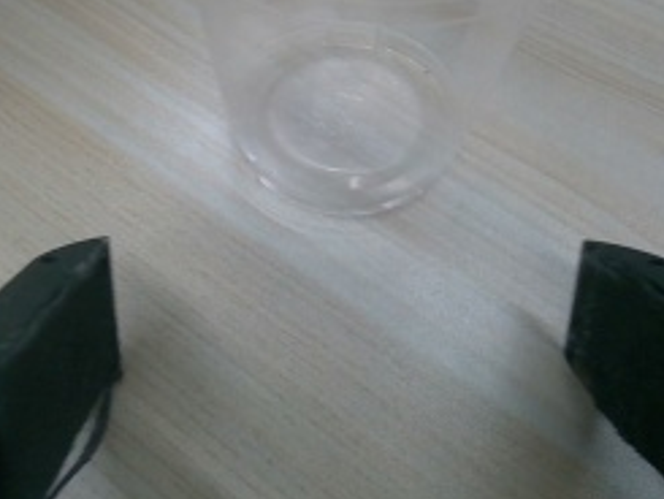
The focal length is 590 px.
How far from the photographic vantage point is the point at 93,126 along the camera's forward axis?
4.89 inches

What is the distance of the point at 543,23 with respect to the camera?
0.146 meters

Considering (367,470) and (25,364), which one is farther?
(367,470)

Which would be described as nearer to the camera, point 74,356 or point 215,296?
point 74,356

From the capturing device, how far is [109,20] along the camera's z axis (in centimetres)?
13.9

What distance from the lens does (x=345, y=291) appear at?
0.361 feet

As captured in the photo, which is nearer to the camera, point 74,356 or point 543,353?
point 74,356

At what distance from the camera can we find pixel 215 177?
120 mm

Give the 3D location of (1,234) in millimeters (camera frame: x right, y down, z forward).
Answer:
(-65, -3, 111)

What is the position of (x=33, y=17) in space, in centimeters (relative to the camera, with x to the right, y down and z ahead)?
(-7.4, -5.7, 13.8)

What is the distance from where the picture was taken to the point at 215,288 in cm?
10.9

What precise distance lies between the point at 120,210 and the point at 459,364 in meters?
0.071

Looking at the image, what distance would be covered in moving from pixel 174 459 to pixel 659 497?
0.077 m

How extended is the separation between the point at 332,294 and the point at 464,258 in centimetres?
2.7

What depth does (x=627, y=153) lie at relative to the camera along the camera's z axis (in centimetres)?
12.8

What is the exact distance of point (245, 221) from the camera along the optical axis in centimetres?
11.6

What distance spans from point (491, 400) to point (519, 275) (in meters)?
0.025
